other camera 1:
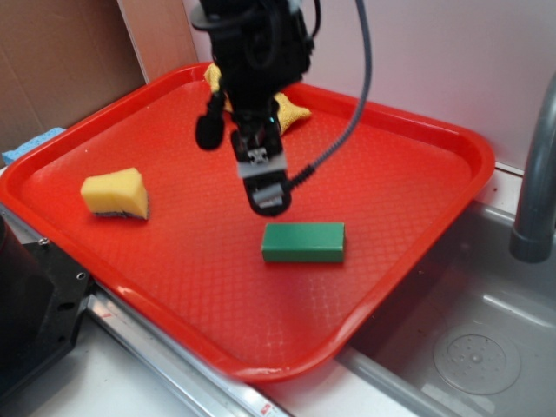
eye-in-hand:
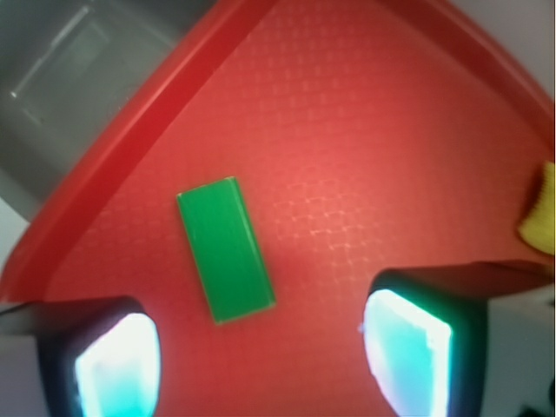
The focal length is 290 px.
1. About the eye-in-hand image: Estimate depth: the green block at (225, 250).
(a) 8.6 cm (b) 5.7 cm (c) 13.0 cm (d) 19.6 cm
c
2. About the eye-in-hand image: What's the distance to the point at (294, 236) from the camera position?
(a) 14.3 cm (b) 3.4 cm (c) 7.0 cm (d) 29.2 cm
a
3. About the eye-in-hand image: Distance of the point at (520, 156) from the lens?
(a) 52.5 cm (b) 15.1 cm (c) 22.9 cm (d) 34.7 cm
b
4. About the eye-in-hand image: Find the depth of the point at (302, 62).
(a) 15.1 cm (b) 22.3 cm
a
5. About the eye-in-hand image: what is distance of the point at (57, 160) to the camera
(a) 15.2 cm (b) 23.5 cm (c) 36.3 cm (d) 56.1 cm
a
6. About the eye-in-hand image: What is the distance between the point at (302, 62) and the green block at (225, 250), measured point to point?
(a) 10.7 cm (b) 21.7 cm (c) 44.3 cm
a
